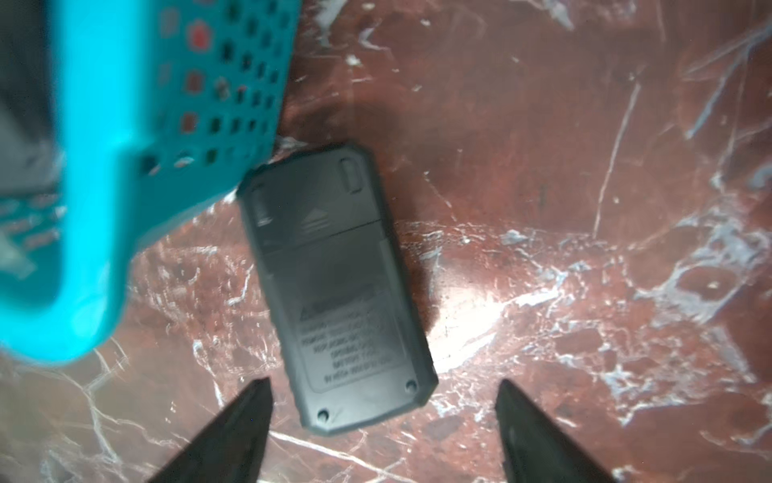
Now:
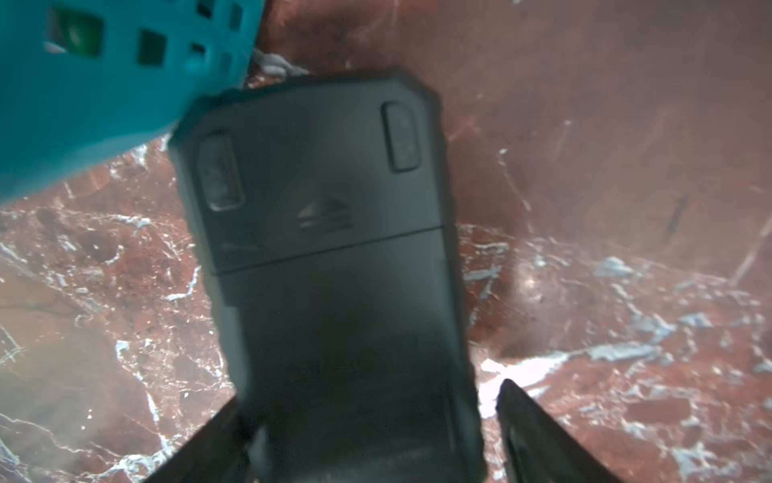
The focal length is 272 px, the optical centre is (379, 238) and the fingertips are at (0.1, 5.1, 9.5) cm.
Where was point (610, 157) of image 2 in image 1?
[491, 166]
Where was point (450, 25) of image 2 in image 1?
[382, 107]
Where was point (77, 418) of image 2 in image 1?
[163, 412]
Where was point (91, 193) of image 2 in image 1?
[181, 236]
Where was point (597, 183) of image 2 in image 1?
[487, 183]
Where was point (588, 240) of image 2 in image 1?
[492, 221]
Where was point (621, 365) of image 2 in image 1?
[541, 308]
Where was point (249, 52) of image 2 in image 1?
[273, 140]
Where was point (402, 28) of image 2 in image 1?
[356, 113]
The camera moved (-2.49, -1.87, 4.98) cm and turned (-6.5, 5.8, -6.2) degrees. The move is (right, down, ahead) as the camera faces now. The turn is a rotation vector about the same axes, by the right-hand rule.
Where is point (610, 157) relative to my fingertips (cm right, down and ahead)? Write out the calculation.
In image 1: (491, 166)
Lens distortion: small
With the camera's turn undone = (491, 166) rotated by (6.5, -5.8, 6.2) degrees = (472, 146)
Shift in x = 472 − 610 = -138 px
Pixels from centre = 472 − 379 = 93 px
Depth = (focal length × move right − pixels from centre × move ahead) / shift = (272 × (-2.49) − 93 × 4.98) / (-138) = (-677.28 − 463.14) / (-138) = -1140.42 / (-138) = 8.3 cm
Right of the camera ≈ 7.1 cm
Down from the camera ≈ -2.3 cm
From the fingertips = (right, down, depth) − fingertips = (7.1, -2.3, 8.3) − (0.1, 5.1, 9.5) = (7.0, -7.4, -1.2) cm
Is that point where the fingertips would close? no
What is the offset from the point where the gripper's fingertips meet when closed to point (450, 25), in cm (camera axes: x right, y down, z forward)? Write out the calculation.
In image 1: (382, 107)
Lens distortion: small
With the camera's turn undone = (382, 107) rotated by (6.5, -5.8, 6.2) degrees = (371, 66)
Shift in x = 371 − 450 = -79 px
Pixels from centre = 371 − 379 = -8 px
Depth = (focal length × move right − pixels from centre × move ahead) / shift = (272 × (-2.49) − (-8) × 4.98) / (-79) = (-677.28 − (-39.84)) / (-79) = -637.44 / (-79) = 8.1 cm
Right of the camera ≈ 2.1 cm
Down from the camera ≈ -5.9 cm
From the fingertips = (right, down, depth) − fingertips = (2.1, -5.9, 8.1) − (0.1, 5.1, 9.5) = (2.0, -11.0, -1.4) cm
Is that point where the fingertips would close? no
